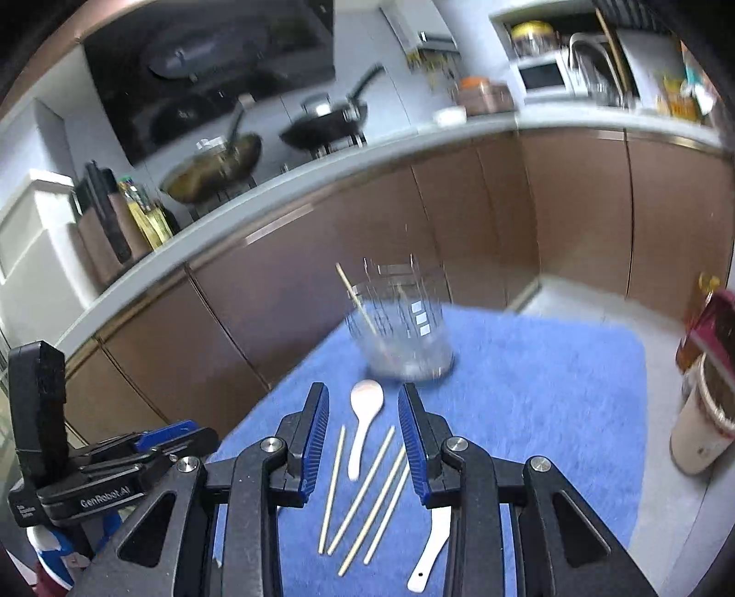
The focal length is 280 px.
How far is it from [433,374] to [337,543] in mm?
274

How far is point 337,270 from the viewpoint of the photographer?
63.1 centimetres

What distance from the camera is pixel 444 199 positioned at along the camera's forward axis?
0.72 m

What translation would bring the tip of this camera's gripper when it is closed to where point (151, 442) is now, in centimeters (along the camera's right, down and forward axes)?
(-17.1, 6.2, 3.4)

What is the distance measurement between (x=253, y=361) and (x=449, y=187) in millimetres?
695

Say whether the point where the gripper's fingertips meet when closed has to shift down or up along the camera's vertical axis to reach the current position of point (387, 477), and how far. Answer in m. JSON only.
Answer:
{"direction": "down", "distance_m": 0.160}

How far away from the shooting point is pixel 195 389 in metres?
0.54

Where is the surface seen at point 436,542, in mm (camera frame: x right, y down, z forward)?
(75, 228, 214)

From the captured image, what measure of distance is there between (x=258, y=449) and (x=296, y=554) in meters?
0.30

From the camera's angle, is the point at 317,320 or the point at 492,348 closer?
the point at 492,348

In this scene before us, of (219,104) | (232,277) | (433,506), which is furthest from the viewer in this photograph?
(219,104)

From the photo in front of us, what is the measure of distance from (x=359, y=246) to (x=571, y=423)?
550 mm

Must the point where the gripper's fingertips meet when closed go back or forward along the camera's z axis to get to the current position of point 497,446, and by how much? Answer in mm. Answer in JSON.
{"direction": "forward", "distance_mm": 159}

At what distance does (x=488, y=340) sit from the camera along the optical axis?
0.44 meters

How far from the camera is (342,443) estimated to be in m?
0.38

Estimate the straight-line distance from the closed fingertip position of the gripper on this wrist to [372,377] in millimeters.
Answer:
349

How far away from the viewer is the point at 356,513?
0.28m

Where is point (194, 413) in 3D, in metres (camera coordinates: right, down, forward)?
(-0.393, 0.218, 0.547)

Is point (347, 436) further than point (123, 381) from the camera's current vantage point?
No

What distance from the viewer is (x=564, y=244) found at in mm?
931

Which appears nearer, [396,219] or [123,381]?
[123,381]

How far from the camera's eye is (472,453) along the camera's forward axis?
75mm

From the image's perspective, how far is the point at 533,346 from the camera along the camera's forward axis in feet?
1.27

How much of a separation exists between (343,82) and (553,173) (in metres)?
0.99

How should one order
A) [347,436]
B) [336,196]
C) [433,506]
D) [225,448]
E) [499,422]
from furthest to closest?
1. [336,196]
2. [225,448]
3. [347,436]
4. [499,422]
5. [433,506]

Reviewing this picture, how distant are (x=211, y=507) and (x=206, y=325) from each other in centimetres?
53.1

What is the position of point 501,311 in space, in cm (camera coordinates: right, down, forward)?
(55.5, -3.2, 103.5)
